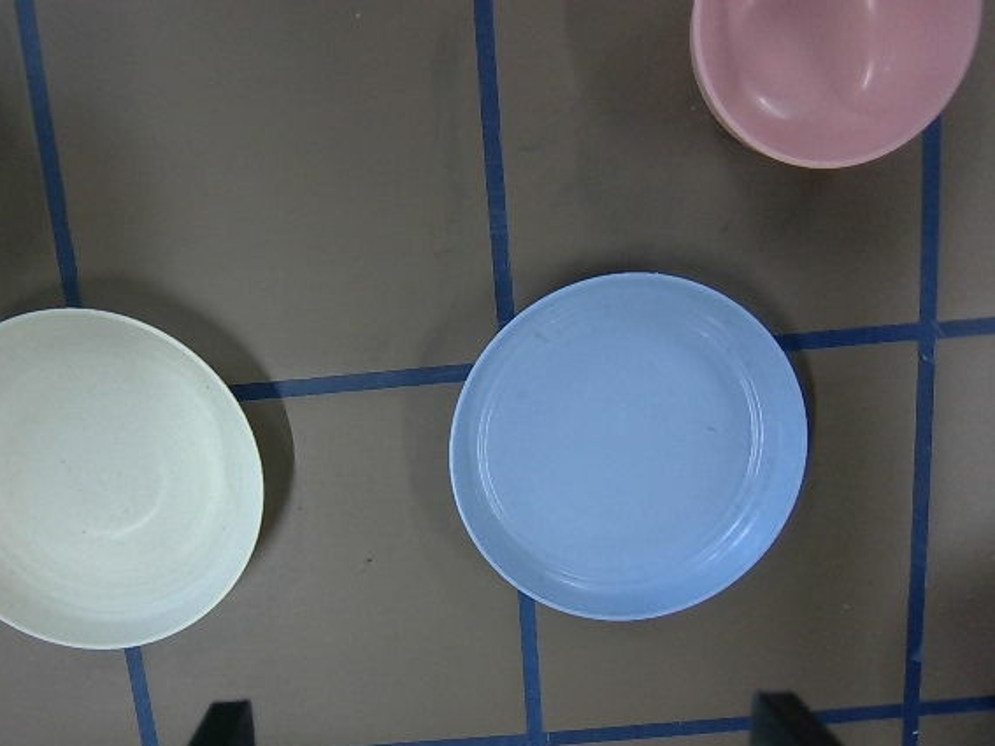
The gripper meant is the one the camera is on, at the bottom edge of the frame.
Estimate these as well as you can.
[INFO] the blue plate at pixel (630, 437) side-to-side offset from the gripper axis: Right 10.1 cm
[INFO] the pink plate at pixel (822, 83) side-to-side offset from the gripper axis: Right 19.3 cm
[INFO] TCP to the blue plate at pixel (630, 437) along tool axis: 32.2 cm
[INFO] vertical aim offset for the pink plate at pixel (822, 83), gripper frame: Up 21.3 cm
